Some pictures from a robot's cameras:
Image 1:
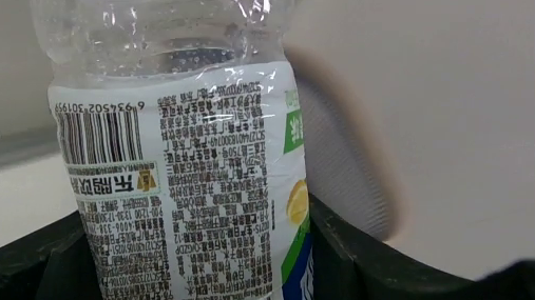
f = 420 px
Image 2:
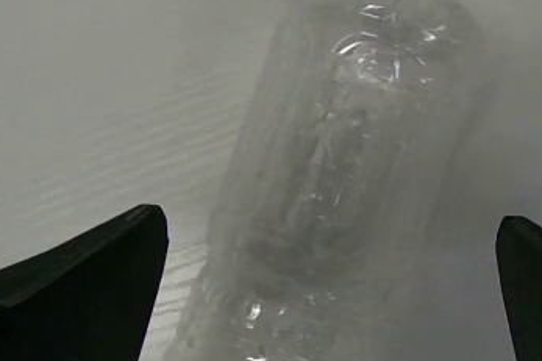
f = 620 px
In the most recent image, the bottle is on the right.
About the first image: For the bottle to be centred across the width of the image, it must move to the right.
